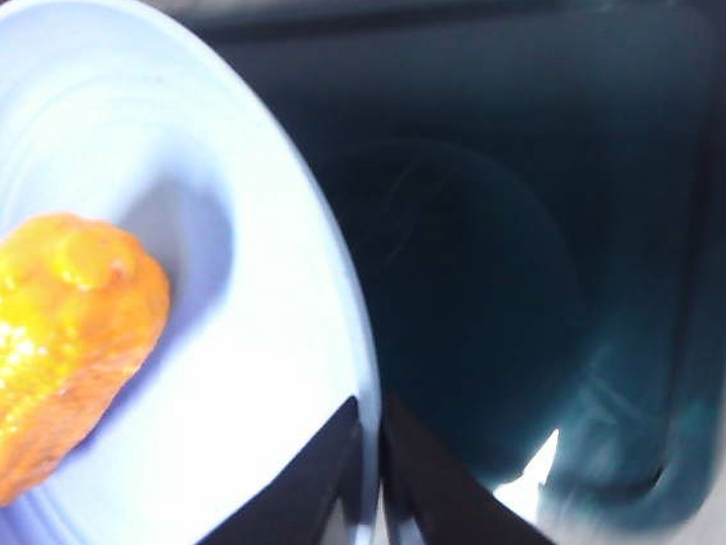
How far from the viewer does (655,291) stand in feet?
0.538

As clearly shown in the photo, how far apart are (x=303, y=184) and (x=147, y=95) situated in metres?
0.065

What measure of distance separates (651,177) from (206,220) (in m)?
0.123

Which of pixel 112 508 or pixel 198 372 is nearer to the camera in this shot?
pixel 198 372

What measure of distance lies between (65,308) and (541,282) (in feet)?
0.432

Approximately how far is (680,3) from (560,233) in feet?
0.231

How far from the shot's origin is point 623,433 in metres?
0.169

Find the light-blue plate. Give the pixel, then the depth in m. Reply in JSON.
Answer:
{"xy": [245, 353], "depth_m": 0.144}

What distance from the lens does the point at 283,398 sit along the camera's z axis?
139mm

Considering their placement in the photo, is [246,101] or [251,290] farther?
[251,290]

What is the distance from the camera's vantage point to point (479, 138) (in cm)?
18.9

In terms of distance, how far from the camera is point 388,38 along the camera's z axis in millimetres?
207

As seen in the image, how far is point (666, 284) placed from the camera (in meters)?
0.163

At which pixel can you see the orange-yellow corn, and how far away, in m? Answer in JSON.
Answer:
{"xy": [44, 353], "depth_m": 0.133}

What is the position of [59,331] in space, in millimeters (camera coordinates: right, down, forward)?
(-68, 13, 133)

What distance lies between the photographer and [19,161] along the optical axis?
179mm

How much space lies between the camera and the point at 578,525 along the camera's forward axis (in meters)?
0.177

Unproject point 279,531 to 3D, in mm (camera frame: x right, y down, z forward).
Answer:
(-10, 32, 73)

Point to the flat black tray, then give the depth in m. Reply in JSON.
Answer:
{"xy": [527, 223], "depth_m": 0.182}

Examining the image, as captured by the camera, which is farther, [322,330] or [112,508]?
[112,508]
